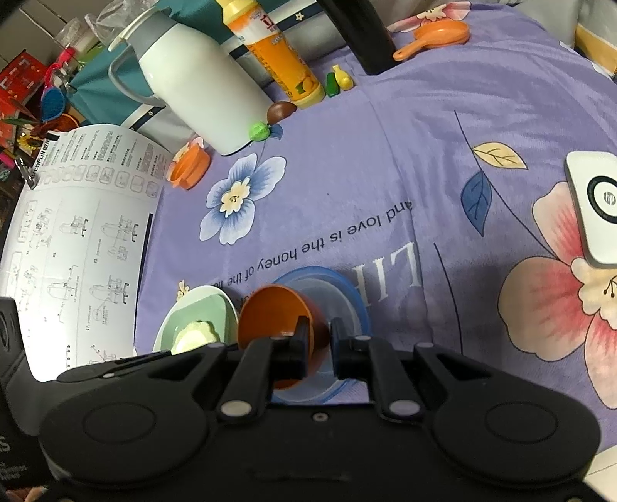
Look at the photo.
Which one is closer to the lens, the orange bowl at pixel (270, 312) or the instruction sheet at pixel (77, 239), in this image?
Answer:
That would be the orange bowl.
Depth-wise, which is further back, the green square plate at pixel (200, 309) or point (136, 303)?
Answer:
Point (136, 303), I'd say.
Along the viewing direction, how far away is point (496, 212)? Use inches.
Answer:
Close to 7.7 inches.
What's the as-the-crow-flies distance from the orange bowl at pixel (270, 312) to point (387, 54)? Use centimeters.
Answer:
Estimated: 39.2 centimeters.
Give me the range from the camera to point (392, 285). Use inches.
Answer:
It's 8.7 inches away.
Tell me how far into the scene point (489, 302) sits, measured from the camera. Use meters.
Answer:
Looks like 0.174 meters.
